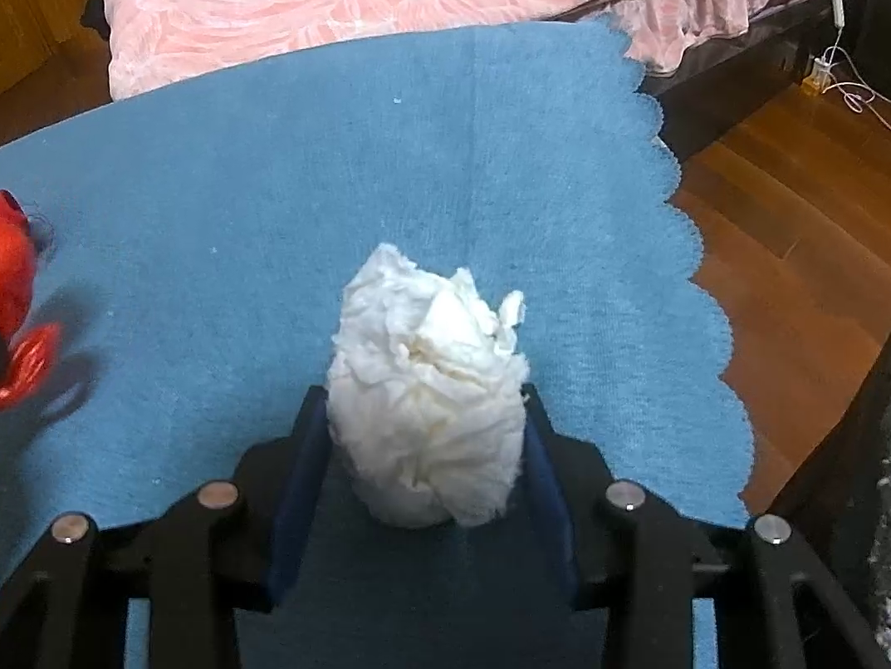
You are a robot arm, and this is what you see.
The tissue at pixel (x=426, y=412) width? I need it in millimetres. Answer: 43 mm
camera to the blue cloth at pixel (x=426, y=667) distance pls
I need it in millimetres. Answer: 91 mm
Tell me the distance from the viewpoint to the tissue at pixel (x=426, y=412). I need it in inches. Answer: 3.9 in
